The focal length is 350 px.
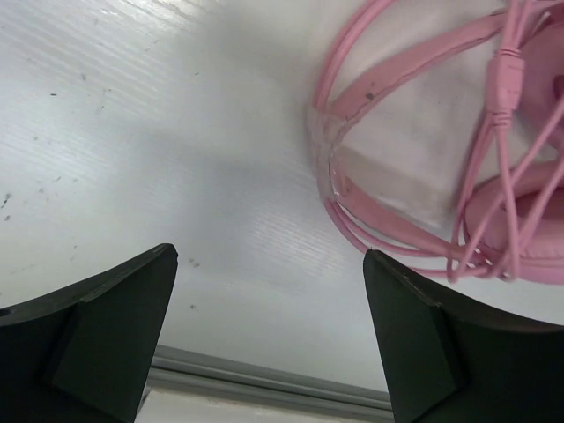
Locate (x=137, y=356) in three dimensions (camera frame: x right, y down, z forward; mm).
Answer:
(-47, 46, 112)

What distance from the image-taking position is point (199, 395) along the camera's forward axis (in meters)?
0.305

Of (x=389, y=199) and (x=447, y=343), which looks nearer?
(x=447, y=343)

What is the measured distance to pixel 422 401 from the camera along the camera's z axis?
86mm

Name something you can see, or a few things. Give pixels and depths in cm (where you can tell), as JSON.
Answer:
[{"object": "cord", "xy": [506, 80]}, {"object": "thin headband", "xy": [374, 221], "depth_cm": 20.9}]

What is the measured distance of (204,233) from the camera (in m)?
0.237

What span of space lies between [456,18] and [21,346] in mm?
250

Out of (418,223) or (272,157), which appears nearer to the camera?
(272,157)

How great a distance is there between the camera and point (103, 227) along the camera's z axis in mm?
221

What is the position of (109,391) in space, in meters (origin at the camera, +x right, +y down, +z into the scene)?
(-0.048, 0.049, 0.095)

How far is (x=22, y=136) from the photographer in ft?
0.617

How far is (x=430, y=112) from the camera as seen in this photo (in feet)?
0.745

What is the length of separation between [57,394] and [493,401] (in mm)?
87

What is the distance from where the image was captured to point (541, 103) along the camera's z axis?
22.1cm

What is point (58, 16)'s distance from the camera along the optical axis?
0.549ft

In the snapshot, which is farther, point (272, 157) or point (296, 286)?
point (296, 286)

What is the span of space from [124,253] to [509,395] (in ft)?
0.745

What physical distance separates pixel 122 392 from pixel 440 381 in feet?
0.289
